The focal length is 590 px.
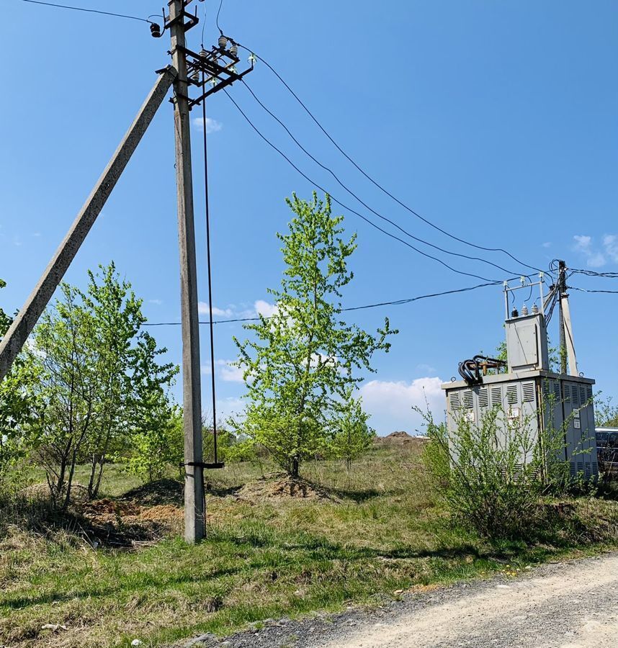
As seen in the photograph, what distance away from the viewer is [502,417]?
46.1ft

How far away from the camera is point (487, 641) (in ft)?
19.1

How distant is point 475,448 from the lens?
33.8 feet

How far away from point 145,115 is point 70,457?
956cm

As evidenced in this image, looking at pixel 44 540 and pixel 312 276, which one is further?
pixel 312 276

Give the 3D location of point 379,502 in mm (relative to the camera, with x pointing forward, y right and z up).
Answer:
(13875, 1662, -4220)

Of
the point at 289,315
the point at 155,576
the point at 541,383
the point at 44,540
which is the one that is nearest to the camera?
the point at 155,576

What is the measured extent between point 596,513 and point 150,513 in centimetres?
981

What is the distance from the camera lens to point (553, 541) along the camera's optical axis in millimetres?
10648

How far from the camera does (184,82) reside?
1091 cm

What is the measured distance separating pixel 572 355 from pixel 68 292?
16.5 meters

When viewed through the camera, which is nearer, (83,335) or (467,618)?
(467,618)

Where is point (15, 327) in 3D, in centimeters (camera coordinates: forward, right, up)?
(706, -354, -4)

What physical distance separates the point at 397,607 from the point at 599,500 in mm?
8077

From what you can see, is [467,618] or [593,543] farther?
[593,543]

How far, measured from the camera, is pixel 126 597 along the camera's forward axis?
7195 mm

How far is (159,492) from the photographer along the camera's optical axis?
17438mm

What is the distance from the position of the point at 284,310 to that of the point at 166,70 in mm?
8463

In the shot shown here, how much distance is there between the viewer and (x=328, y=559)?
8.98 meters

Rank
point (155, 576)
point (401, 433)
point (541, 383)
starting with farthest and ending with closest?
1. point (401, 433)
2. point (541, 383)
3. point (155, 576)

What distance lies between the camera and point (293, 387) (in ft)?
53.1

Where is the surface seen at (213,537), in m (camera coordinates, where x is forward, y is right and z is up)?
(10.11, -1.65, -3.68)

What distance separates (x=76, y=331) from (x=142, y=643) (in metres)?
10.1
